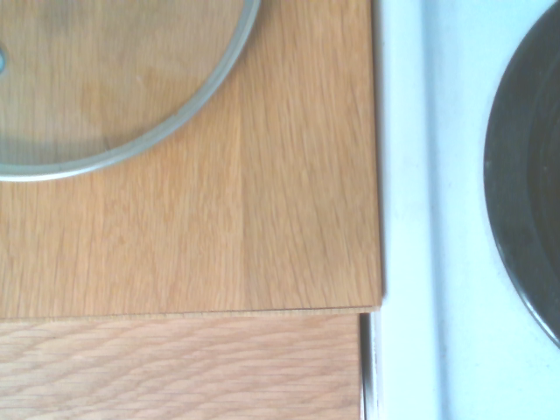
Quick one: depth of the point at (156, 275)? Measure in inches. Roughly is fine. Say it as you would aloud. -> Ten inches
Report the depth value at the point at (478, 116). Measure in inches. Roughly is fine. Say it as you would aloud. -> Ten inches
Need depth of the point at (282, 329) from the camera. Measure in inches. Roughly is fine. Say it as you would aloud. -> Ten inches
